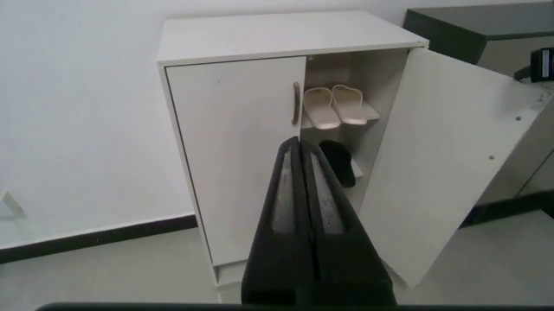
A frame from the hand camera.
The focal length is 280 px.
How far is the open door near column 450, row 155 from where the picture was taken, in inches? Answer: 23 in
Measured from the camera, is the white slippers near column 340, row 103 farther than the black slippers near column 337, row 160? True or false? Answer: False
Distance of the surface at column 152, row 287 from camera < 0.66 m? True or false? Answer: False
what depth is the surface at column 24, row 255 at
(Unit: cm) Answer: 97 cm
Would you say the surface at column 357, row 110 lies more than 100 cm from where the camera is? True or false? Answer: False
